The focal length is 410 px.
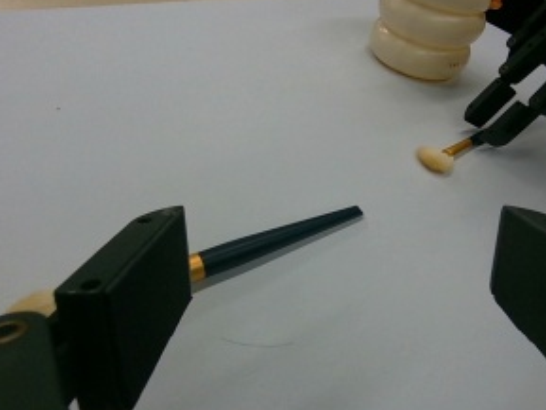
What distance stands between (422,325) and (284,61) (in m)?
0.27

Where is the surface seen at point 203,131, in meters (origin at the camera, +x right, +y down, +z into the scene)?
(-0.047, -0.051, 0.288)

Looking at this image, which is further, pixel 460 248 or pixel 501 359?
pixel 460 248

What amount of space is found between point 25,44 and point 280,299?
0.961 feet

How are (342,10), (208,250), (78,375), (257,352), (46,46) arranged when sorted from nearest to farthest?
1. (78,375)
2. (257,352)
3. (208,250)
4. (46,46)
5. (342,10)

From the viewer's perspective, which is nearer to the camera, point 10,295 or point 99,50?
point 10,295

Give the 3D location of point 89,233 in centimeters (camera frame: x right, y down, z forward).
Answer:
(-9.2, 1.4, 21.6)

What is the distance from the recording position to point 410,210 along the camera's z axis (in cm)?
25.8

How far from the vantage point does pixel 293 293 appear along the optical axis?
20.5cm

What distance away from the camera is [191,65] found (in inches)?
13.76

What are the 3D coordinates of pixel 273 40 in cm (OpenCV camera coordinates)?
(0.1, -16.3, 40.6)

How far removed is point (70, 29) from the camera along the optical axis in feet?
1.20

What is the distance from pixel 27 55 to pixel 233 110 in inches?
6.35

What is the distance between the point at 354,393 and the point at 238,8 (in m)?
0.41

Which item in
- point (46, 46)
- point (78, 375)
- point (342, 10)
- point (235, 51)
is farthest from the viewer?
point (342, 10)

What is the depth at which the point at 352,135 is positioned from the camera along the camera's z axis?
1.014 feet

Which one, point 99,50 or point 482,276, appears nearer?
point 482,276

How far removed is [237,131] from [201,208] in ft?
0.26

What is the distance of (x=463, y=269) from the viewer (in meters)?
0.23

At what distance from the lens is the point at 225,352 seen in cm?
18.0

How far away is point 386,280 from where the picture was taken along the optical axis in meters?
0.22

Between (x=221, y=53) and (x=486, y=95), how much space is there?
0.23 m

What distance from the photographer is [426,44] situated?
14.25 inches
